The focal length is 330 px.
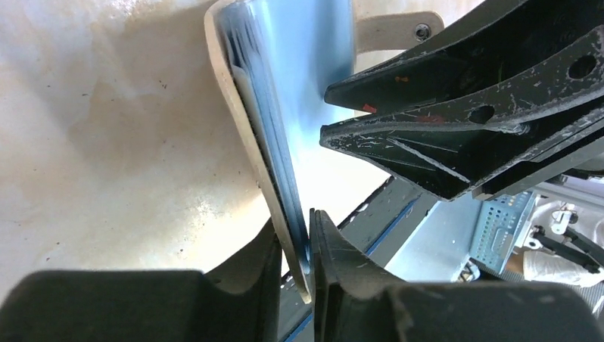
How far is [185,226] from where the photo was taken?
155 mm

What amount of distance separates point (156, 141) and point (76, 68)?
37 millimetres

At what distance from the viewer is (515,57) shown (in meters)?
0.148

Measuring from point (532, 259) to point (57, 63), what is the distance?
1586mm

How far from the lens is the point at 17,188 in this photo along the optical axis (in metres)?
0.101

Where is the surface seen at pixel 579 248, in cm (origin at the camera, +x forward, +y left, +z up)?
(118.3, -101.4, -28.4)

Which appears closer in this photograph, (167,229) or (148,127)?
(148,127)

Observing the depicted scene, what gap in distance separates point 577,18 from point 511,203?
72.8 cm

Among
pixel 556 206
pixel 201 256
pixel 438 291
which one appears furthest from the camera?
pixel 556 206

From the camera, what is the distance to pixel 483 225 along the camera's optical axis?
79.1 centimetres

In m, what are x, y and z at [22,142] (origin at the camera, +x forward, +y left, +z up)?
(0.098, 0.085, 0.009)

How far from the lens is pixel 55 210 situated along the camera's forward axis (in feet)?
0.363

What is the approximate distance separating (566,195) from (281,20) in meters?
0.830

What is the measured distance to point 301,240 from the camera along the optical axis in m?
0.118

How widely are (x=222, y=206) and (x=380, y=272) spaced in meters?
0.105

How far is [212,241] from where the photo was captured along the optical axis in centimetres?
17.0

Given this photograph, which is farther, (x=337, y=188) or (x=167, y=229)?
(x=337, y=188)

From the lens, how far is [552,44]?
5.20 inches

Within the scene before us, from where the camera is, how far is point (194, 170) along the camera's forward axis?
5.84 inches

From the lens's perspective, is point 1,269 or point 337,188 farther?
point 337,188

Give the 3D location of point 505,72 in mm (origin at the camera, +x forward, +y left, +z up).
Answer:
(153, -96, 46)

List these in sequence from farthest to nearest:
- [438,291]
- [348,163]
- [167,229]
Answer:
[348,163], [167,229], [438,291]
